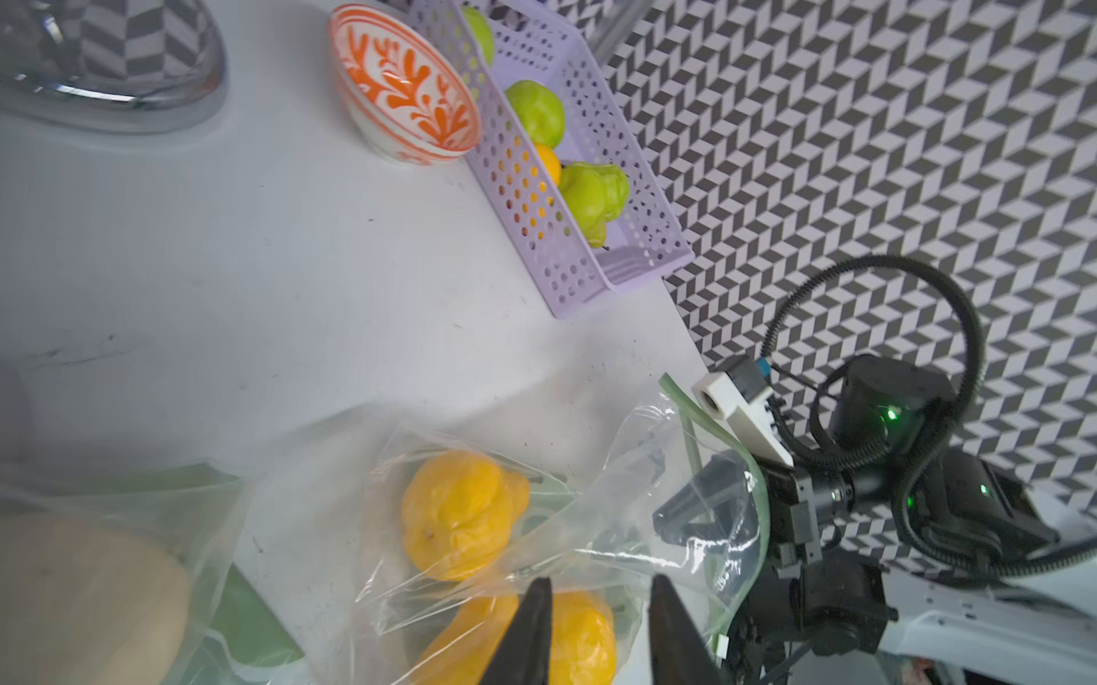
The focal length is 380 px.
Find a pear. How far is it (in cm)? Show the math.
Position in the image: (461, 513)
Edge pixels: (406, 489), (507, 543)
Size in pixels = sqrt((507 - 406)^2 + (543 - 489)^2) = 115 px
Actual size ≈ 6.7 cm
Depth = focal length * actual size / size in pixels = 380 * 6.7 / 115 = 22.1 cm
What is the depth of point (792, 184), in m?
0.550
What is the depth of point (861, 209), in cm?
52.0
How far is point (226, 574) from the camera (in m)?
0.174
